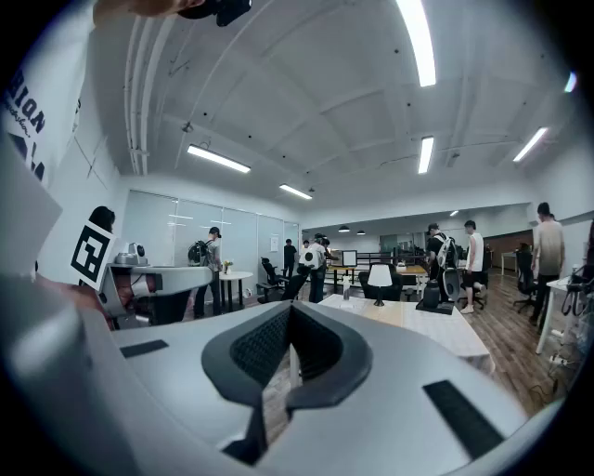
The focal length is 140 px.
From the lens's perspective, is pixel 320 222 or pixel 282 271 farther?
pixel 320 222

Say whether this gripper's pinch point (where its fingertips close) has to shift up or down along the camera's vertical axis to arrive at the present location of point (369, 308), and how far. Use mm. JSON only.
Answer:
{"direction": "down", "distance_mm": 584}

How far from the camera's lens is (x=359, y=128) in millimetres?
2407

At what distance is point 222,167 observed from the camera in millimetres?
3327

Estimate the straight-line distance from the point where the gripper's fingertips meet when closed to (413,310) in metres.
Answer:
1.34

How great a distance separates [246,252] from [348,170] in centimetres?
392.1

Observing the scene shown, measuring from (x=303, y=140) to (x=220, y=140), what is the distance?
6.208 feet

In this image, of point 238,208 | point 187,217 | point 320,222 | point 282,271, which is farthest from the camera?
point 320,222

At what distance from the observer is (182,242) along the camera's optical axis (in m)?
2.53

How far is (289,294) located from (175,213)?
283.5 centimetres

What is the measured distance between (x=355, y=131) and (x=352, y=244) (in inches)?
210.81

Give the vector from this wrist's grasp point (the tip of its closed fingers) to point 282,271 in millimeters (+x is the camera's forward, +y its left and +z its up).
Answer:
(4117, 352, -1116)

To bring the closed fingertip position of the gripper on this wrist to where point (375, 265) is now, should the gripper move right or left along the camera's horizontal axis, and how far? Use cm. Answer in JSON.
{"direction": "right", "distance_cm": 74.6}

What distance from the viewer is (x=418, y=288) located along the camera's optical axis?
272.3cm

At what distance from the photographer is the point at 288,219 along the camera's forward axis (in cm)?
509.8

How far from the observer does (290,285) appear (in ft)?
6.14

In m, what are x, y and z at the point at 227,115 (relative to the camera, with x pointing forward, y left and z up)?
(2.081, 1.280, 2.280)

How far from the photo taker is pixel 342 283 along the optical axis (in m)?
4.62

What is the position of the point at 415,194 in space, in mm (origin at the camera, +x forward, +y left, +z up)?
(3117, -3366, 1089)

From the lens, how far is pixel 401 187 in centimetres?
337.9

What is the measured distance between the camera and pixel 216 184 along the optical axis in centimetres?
323.3

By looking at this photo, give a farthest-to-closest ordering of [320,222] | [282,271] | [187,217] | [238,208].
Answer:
[320,222] > [282,271] > [238,208] > [187,217]

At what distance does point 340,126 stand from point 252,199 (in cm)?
297.6

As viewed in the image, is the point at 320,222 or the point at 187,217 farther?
the point at 320,222

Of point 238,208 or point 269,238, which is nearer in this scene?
point 238,208

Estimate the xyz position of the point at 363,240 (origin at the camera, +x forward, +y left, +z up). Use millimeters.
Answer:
(6428, -3366, -310)

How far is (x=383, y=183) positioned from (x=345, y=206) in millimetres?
1416
